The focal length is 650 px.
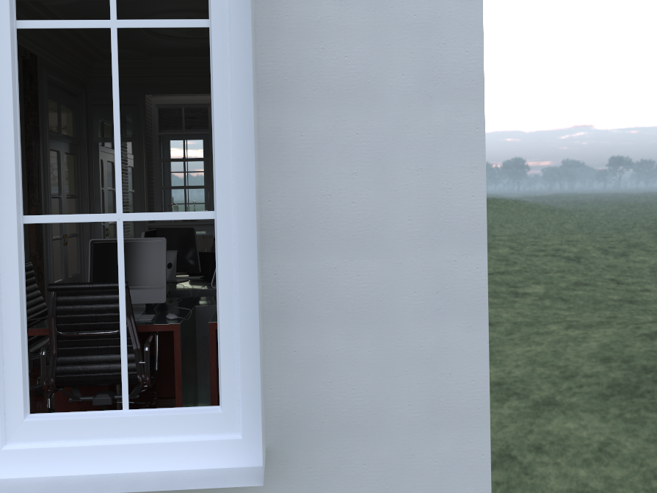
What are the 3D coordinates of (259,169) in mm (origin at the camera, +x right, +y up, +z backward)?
(-209, 234, -1961)

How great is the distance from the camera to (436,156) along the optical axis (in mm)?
1995

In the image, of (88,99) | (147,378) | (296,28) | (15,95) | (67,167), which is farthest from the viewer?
(88,99)

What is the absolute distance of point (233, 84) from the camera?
181 cm

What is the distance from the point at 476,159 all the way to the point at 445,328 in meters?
0.53

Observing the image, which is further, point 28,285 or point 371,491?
point 28,285

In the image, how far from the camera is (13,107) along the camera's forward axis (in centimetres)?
179

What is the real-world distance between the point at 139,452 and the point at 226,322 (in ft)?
1.43

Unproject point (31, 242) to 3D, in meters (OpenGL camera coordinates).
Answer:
(-2.62, 0.04, -5.72)

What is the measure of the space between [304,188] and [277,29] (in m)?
0.49

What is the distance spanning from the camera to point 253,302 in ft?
6.08

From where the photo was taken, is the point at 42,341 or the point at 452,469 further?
the point at 42,341

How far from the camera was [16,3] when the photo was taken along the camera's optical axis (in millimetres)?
4922

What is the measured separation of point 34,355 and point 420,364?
133 inches

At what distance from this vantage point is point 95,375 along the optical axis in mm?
3645

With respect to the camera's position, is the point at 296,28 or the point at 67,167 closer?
the point at 296,28

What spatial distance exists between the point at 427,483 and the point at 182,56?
19.3ft

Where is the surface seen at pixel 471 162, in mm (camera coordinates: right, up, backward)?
(443, 259, -2001)

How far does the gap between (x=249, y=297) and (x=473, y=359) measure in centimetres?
73

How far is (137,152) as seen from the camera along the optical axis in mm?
7291

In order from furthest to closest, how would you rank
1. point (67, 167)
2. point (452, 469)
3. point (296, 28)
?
point (67, 167), point (452, 469), point (296, 28)

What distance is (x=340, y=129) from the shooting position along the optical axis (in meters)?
1.97

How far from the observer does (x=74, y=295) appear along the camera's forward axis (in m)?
3.52
